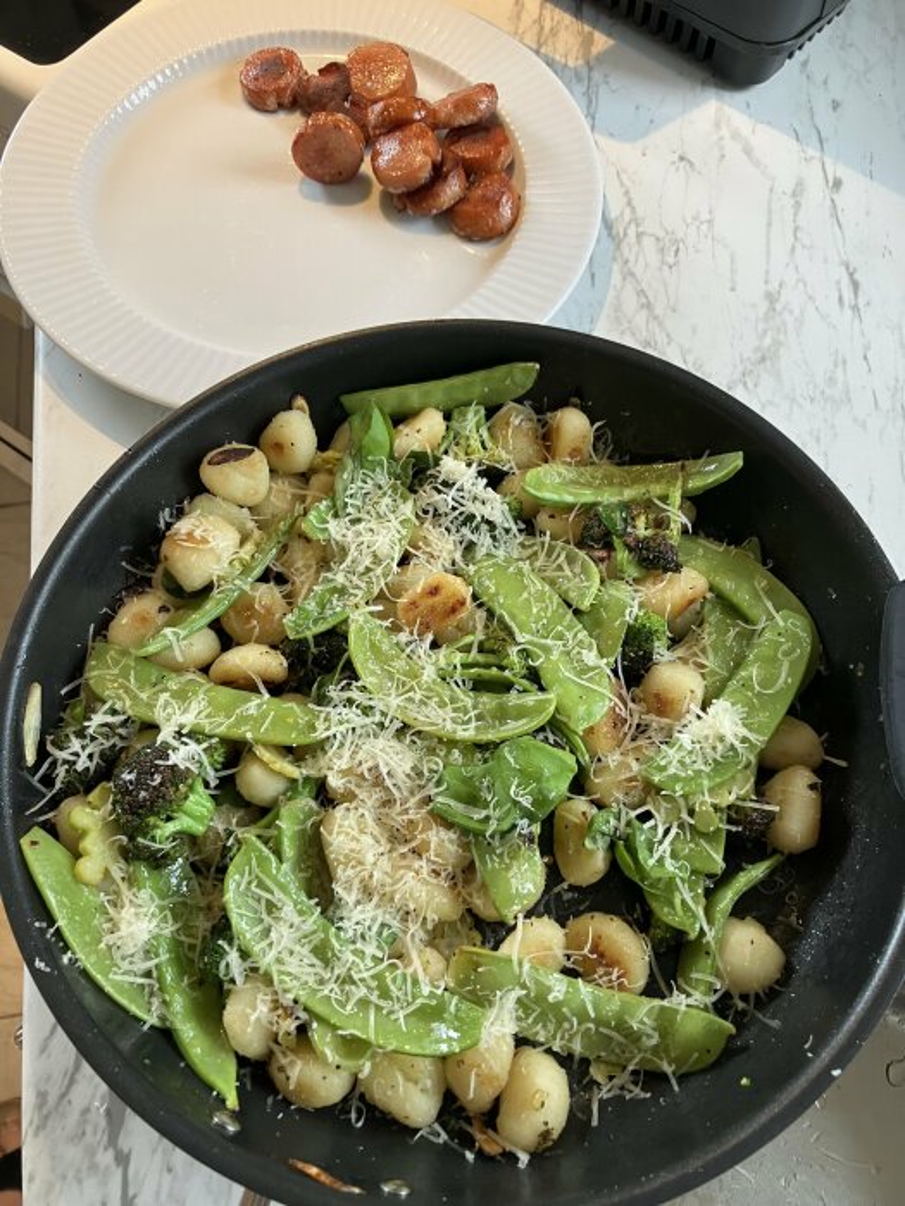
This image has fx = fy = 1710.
distance from camera to the green pea pod at column 593, row 1015?

20.9 in

Estimate the distance that separates the green pea pod at column 593, row 1015 and the broccoli floret at column 159, row 798.

6.0 in

I want the one farther from the camera, point column 190, row 347 or the broccoli floret at column 159, row 798.

Point column 190, row 347

How far off is point column 736, row 614 from whoever took this picture?

23.7 in

Find the real distance, not the image one, between point column 183, row 583 and point column 190, row 347.

5.5 in

What's the distance to point column 543, row 629 from the camera position?

23.0 in

